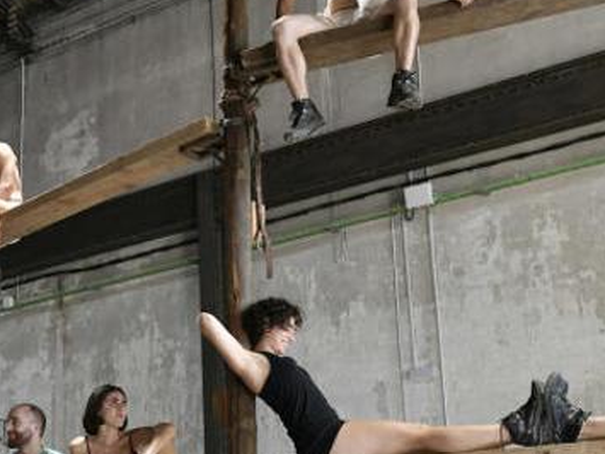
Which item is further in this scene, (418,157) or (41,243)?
(41,243)

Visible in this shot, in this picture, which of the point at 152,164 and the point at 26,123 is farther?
the point at 26,123

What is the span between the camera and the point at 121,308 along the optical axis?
1173 cm

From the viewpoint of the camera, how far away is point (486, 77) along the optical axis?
10.1 meters

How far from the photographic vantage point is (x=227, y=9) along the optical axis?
19.2ft

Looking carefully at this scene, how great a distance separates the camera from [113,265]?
11.9 meters

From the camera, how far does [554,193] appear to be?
9.57 meters

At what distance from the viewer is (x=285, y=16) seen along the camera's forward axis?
5.74 meters

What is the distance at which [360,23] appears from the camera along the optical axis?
563 centimetres

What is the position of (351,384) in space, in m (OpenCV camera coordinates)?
(0.42, 1.36, 10.14)

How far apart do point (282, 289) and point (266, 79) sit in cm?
521

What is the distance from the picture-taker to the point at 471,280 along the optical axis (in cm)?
972

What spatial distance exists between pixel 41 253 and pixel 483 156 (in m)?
4.99

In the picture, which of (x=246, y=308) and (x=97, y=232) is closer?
(x=246, y=308)

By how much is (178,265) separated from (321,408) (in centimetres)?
643

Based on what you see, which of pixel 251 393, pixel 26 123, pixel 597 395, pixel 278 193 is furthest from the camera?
pixel 26 123

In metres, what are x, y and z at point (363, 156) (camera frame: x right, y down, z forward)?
(0.52, -0.61, 10.36)

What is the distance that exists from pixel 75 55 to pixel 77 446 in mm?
7382

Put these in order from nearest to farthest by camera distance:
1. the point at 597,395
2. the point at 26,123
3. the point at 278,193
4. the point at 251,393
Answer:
1. the point at 251,393
2. the point at 597,395
3. the point at 278,193
4. the point at 26,123

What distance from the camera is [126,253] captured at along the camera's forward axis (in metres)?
11.9

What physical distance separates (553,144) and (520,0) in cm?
442

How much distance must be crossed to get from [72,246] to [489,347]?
15.5 ft

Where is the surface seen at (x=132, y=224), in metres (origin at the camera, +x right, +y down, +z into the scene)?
(-1.70, -0.03, 11.66)
